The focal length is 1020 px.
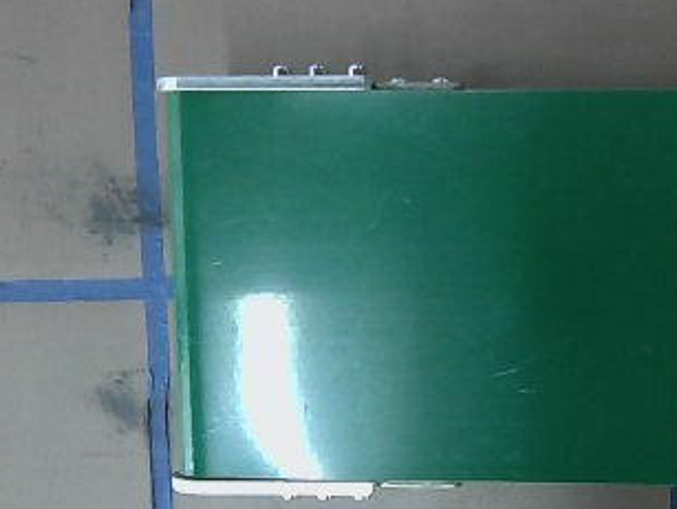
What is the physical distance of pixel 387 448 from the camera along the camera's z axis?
396 mm

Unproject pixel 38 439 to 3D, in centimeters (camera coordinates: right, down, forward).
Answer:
(-14.0, 8.8, 49.0)

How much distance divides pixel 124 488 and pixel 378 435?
151 mm

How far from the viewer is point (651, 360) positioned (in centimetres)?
38.1

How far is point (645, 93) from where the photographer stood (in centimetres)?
37.8

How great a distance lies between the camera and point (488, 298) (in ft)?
1.281

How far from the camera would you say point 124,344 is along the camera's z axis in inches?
18.97

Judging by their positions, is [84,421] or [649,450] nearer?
[649,450]

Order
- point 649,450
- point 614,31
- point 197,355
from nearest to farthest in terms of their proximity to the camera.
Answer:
point 649,450
point 197,355
point 614,31

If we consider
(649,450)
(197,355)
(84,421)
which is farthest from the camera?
(84,421)

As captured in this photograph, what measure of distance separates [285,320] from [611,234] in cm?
13.0

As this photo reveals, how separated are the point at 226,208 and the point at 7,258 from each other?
0.139 meters

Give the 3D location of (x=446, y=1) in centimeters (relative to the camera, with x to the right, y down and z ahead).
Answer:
(4.7, -11.0, 45.3)

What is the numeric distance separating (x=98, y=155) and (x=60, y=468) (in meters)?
0.147

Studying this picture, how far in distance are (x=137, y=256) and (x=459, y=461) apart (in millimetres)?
181

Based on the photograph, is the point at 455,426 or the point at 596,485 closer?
the point at 455,426

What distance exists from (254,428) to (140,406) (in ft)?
0.322

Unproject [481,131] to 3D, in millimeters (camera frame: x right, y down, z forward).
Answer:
(54, -46, 388)

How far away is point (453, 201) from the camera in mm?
391

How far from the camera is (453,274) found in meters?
0.392

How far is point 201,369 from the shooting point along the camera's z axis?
1.333 feet

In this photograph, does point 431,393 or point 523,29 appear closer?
point 431,393

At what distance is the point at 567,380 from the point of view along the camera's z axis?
1.265 feet
